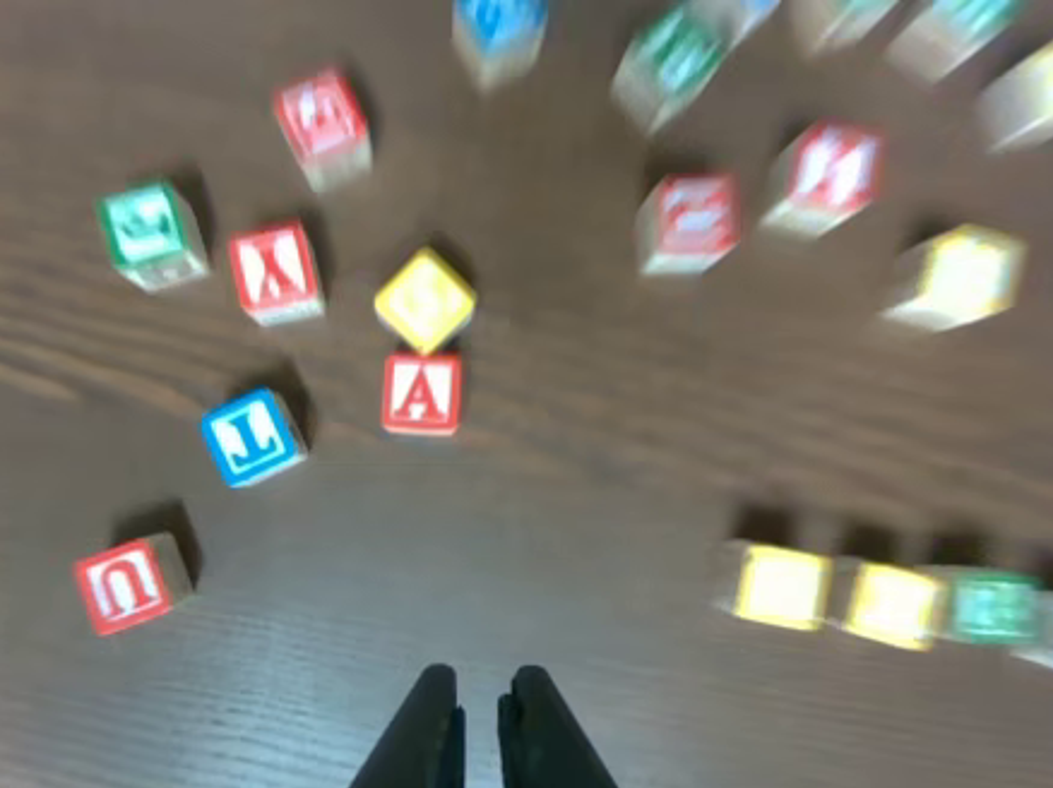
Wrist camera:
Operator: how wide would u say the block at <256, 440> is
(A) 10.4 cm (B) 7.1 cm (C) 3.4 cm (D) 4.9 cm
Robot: (C)
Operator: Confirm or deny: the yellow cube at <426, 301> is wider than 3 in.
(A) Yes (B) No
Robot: (B)
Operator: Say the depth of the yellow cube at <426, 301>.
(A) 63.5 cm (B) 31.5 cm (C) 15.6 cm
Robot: (B)
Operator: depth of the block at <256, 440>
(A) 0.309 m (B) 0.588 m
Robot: (A)
